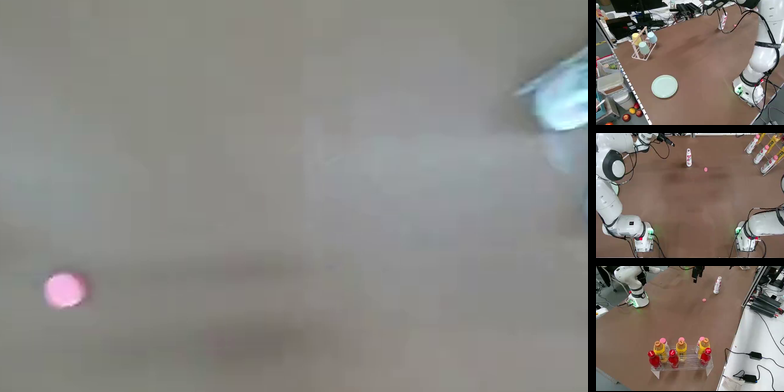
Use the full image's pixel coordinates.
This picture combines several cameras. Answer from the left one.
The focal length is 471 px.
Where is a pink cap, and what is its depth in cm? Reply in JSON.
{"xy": [65, 289], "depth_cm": 54.5}
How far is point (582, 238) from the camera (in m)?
0.578
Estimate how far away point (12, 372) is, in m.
0.559
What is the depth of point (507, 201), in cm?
56.8
